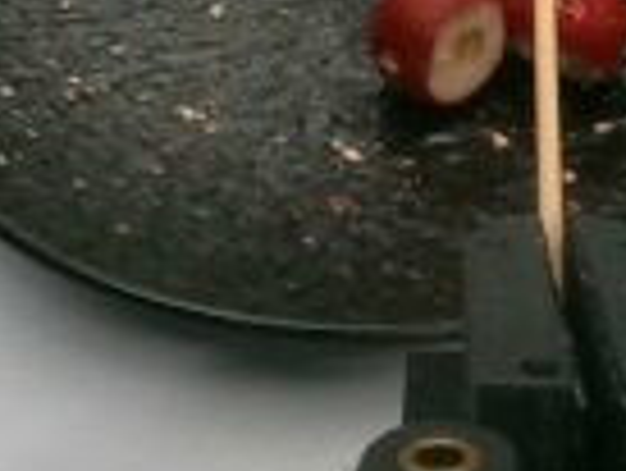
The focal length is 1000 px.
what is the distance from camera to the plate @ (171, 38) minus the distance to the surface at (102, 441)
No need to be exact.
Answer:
0.06 m
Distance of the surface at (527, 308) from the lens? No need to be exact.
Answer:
0.09 m
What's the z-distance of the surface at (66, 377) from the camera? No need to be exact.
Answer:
0.19 m
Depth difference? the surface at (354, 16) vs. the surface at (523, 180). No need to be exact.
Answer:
0.04 m
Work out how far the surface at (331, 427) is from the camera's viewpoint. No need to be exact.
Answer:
0.18 m
